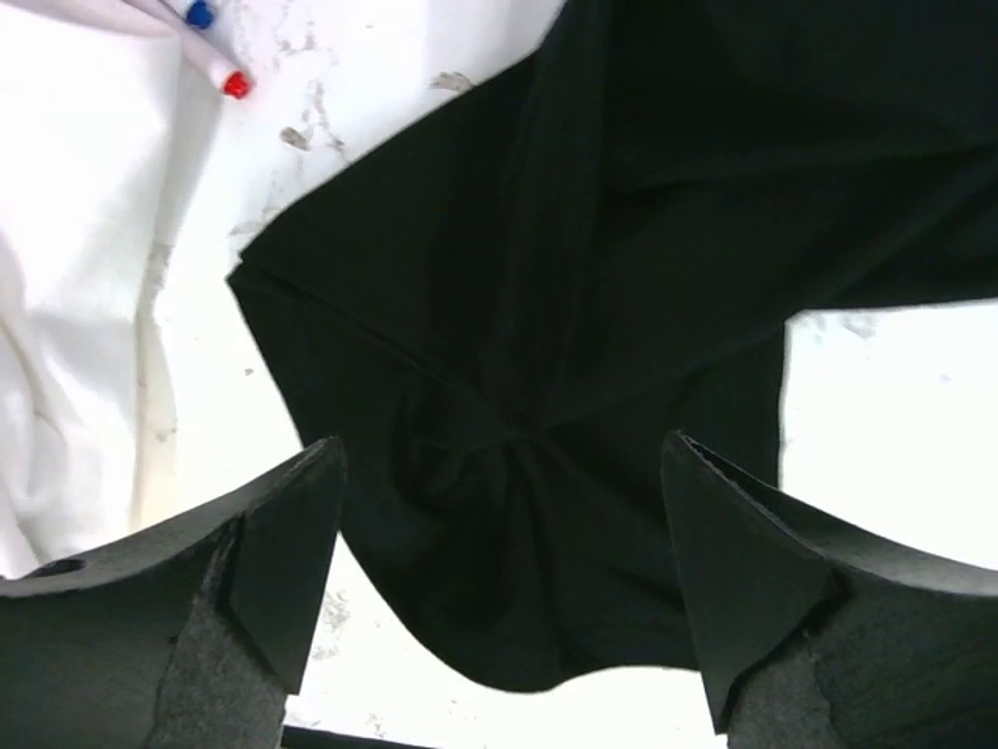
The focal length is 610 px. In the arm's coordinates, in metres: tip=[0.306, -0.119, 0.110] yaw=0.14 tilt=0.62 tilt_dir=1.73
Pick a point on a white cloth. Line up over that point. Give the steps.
White cloth: at (88, 69)
Where the gripper would land: (506, 358)
Error right in the picture ≈ -0.121 m
Error up in the picture ≈ 0.098 m
Picture right, in the arm's axes = (cos(yaw), sin(yaw)) = (cos(0.14), sin(0.14)) = (0.990, 0.140)
Picture up, in the arm's axes = (-sin(yaw), cos(yaw)) = (-0.140, 0.990)
Move = error right × picture right + error up × picture up = -0.121 × (0.990, 0.140) + 0.098 × (-0.140, 0.990) = (-0.134, 0.080) m
New position = tip + move = (0.306, -0.119) + (-0.134, 0.080) = (0.172, -0.039) m
Length of the move = √((-0.134)² + 0.080²) = 0.156 m
Lined up to begin with (within 0.02 m)? 0.156 ≥ 0.02, so no
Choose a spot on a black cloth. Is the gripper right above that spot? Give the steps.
Black cloth: at (635, 269)
Where the gripper would land: (506, 358)
Error right in the picture ≈ 0.046 m
Error up in the picture ≈ 0.038 m
Picture right, in the arm's axes = (cos(yaw), sin(yaw)) = (cos(0.14), sin(0.14)) = (0.990, 0.140)
Picture up, in the arm's axes = (-sin(yaw), cos(yaw)) = (-0.140, 0.990)
Move = error right × picture right + error up × picture up = 0.046 × (0.990, 0.140) + 0.038 × (-0.140, 0.990) = (0.040, 0.044) m
New position = tip + move = (0.306, -0.119) + (0.040, 0.044) = (0.346, -0.075) m
Length of the move = √(0.040² + 0.044²) = 0.059 m
Lined up (within 0.02 m)? 0.059 ≥ 0.02, so no
